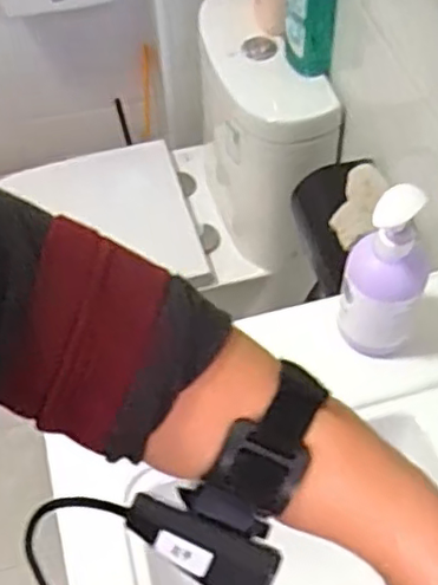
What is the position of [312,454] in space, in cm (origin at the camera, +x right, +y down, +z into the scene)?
(3.8, 6.6, 29.6)

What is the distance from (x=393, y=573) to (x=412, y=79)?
3.185ft

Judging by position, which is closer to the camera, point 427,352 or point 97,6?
point 427,352

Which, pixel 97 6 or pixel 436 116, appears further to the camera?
pixel 97 6

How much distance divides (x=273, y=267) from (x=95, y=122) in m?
0.621

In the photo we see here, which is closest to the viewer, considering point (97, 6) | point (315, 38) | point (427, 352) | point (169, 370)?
point (169, 370)

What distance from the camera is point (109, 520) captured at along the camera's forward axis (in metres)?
0.687

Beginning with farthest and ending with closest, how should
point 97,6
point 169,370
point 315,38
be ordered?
point 97,6 > point 315,38 > point 169,370

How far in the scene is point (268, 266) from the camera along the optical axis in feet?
4.211

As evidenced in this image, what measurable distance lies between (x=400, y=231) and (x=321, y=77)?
0.553 m

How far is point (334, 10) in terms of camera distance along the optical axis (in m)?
1.030

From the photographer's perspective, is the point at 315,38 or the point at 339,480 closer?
the point at 339,480

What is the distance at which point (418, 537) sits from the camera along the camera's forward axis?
11.71 inches

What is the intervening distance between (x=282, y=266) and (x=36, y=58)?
65.4 centimetres

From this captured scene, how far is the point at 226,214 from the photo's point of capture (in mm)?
1397

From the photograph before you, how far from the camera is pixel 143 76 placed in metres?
1.544

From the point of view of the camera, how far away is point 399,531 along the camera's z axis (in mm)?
296

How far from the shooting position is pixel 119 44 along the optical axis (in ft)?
4.762

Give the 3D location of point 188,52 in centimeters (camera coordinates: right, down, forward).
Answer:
(-5.9, -48.1, 148.5)

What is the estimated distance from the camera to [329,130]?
1.056m

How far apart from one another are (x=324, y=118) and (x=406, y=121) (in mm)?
183

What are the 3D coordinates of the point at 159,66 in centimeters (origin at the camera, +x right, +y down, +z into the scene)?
(-11.8, -46.1, 151.7)

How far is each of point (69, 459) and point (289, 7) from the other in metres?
0.679
